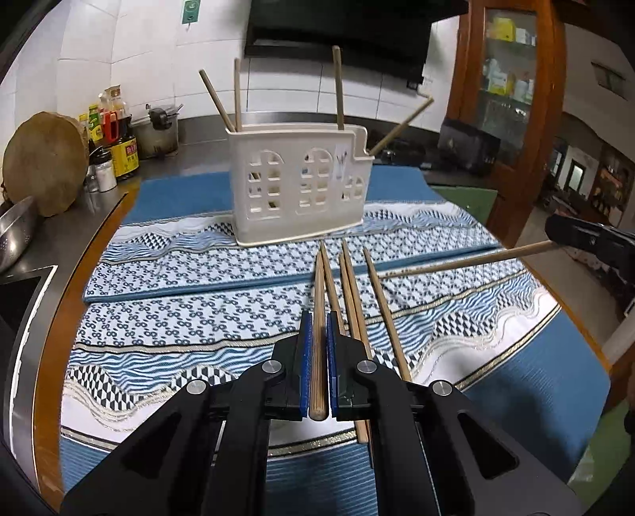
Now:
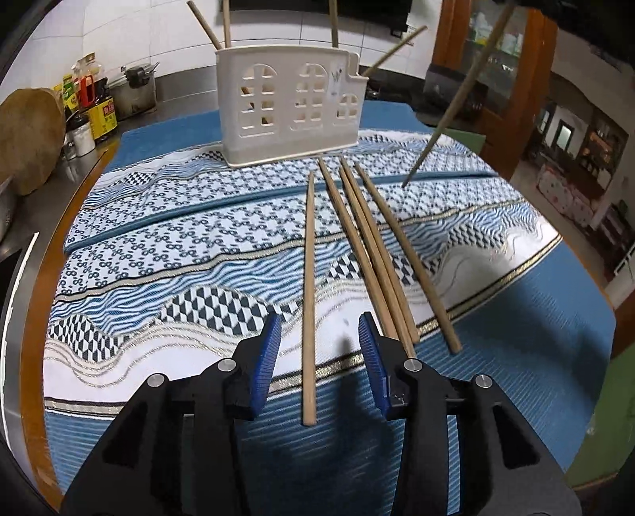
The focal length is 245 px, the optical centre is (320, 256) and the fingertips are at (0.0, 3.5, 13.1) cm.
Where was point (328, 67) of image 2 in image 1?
[333, 151]
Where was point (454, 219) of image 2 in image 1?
[445, 308]
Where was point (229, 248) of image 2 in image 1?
[231, 334]
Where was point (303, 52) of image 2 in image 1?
[308, 137]
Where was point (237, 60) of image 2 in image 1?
[245, 145]
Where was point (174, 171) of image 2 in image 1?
[187, 242]
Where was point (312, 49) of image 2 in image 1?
[318, 134]
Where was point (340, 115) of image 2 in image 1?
[345, 197]
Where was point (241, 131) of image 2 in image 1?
[249, 213]
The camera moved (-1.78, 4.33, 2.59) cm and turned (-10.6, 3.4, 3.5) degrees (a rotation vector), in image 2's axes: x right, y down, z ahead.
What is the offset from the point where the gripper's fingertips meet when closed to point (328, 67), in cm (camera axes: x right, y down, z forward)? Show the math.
Same point in image 1: (333, 151)
Lens distortion: too large to triangulate
Depth by eye ≈ 21.8 cm
Right of the camera ≈ 0.9 cm
Down from the camera ≈ -21.5 cm
From the fingertips = (right, down, depth) − fingertips = (0.9, -21.5, 21.8) − (0.0, 3.5, 13.1) = (0.9, -25.0, 8.7) cm
If I closed now, would that point be between the fingertips? no
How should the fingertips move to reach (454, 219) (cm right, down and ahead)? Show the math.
Same point in image 1: (445, 308)
Lens distortion: too large to triangulate
Depth by eye ≈ 23.9 cm
Right of the camera ≈ 14.8 cm
Down from the camera ≈ -4.1 cm
From the fingertips = (right, down, depth) − fingertips = (14.8, -4.1, 23.9) − (0.0, 3.5, 13.1) = (14.8, -7.6, 10.8) cm
If I closed now, would that point be between the fingertips? no
